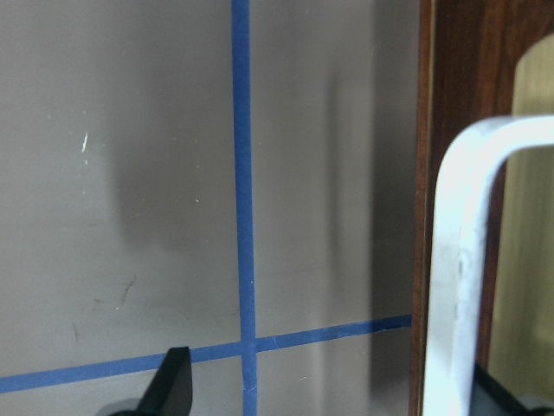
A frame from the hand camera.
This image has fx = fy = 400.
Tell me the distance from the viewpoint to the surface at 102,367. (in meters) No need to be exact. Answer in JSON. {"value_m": 0.24}
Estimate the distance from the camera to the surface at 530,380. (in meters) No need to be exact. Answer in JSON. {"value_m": 0.17}
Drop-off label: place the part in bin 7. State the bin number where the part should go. The part should go in bin 7.
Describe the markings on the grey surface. It has blue lines that cross each other, along with a few small scuffs.
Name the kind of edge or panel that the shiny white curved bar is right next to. A dark brown wooden edge
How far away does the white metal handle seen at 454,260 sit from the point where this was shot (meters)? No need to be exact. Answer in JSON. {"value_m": 0.13}
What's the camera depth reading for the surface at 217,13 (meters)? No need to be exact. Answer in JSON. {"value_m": 0.22}
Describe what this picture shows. A close-up wrist-camera view shows a grey surface crossed by blue lines, with a shiny white curved bar and a brown wooden edge on the right and dark gripper parts at the bottom.
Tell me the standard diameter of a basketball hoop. A standard basketball hoop is 18 inches, or about 46 cm, in diameter.
